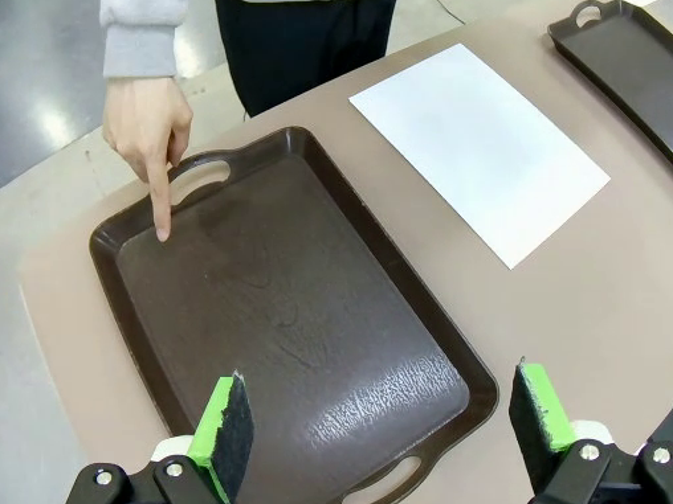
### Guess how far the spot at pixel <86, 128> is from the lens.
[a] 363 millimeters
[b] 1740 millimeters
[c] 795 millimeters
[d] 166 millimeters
[b]

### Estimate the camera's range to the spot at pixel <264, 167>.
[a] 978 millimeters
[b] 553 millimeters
[b]

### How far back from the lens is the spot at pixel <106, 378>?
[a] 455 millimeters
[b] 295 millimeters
[a]

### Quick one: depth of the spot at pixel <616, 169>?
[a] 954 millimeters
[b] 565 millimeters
[b]

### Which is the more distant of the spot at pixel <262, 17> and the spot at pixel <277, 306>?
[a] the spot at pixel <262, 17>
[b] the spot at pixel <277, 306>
[a]

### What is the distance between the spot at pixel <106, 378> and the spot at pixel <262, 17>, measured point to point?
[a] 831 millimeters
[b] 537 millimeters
[b]

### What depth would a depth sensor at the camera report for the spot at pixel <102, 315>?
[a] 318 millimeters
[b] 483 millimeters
[b]

